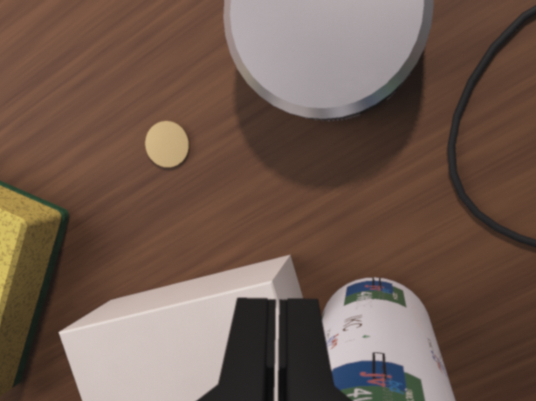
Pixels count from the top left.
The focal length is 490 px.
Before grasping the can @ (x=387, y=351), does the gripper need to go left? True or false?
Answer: false
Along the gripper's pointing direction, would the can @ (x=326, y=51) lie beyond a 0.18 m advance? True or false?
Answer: false
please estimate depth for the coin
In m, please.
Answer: 0.250
